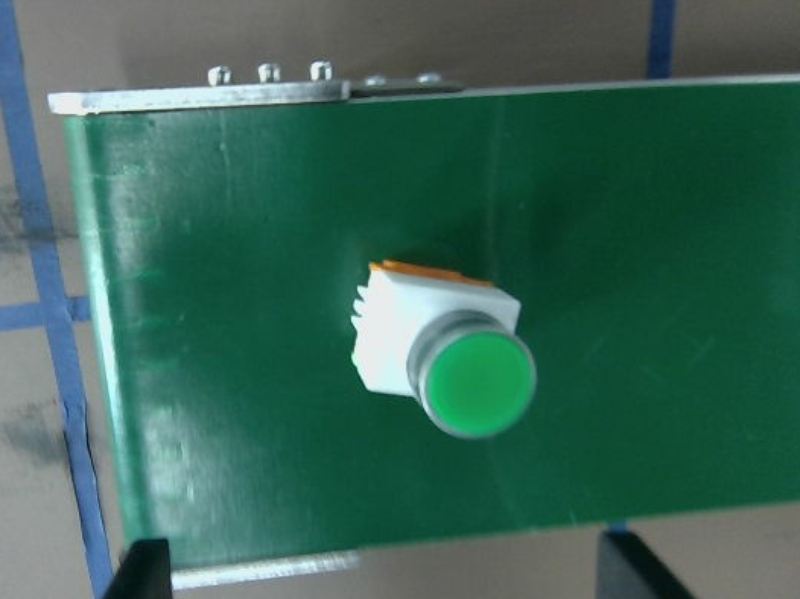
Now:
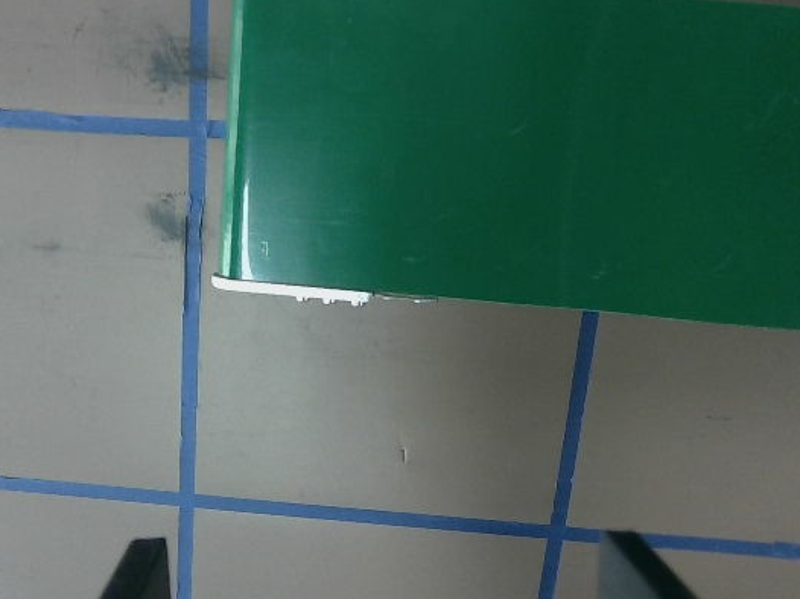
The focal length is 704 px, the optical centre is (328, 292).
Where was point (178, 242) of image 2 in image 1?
[59, 465]
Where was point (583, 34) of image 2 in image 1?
[626, 153]
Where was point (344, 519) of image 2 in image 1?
out of view
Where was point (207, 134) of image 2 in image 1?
[72, 317]
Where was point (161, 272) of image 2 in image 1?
[44, 508]
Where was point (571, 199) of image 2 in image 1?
[627, 383]
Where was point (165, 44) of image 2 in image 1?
out of view
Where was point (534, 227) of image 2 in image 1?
[581, 428]
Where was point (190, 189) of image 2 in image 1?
[62, 393]
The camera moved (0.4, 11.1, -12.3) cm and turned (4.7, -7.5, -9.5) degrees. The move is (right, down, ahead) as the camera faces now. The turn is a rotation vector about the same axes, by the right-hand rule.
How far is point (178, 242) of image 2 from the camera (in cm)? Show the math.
Same point in image 1: (59, 465)
Lens distortion: small
With the camera's turn undone = (59, 465) rotated by (-4.7, 7.5, 9.5) degrees = (127, 480)
Disparity in y = 480 - 242 = 238 px
Pixels from centre = 480 - 292 = 188 px
Depth = (focal length · move down - pixels from centre · move ahead) / disparity = (704 · 11.1 - 188 · (-12.3)) / 238 = (7814.4 - (-2312.4)) / 238 = 10126.8 / 238 = 42.5 cm
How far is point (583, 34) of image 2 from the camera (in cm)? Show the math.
Same point in image 1: (626, 153)
Lens distortion: small
With the camera's turn undone = (626, 153) rotated by (-4.7, 7.5, 9.5) degrees = (753, 266)
Disparity in y = 266 - 34 = 232 px
Pixels from centre = 266 - 292 = -26 px
Depth = (focal length · move down - pixels from centre · move ahead) / disparity = (704 · 11.1 - (-26) · (-12.3)) / 232 = (7814.4 - 319.8) / 232 = 7494.6 / 232 = 32.3 cm
